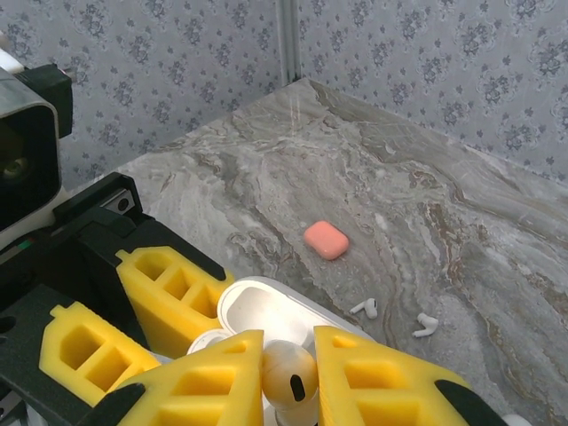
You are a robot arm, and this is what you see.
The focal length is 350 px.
<question>How far from the camera would you say the white earbud near (430, 323) is, in inches? Leave out the unit.</question>
<answer>15.1</answer>
<question>How long does the small pink case near (322, 235) measure from end to end, in inches? Leave out the unit.</question>
<answer>2.3</answer>
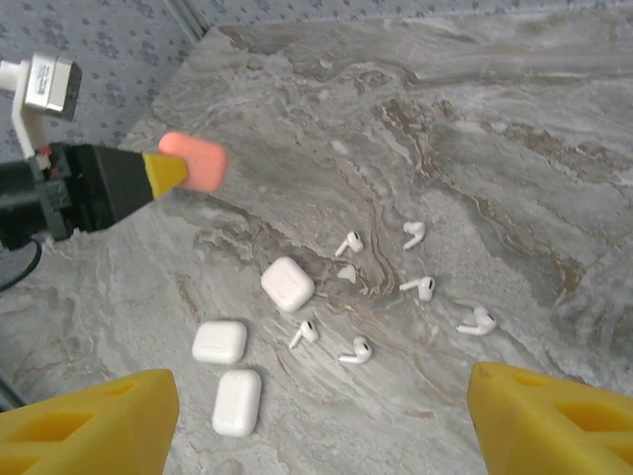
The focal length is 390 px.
<question>How far from the camera would you say the white case near (235, 410) is, in inches? Leave out the unit.</question>
<answer>13.9</answer>
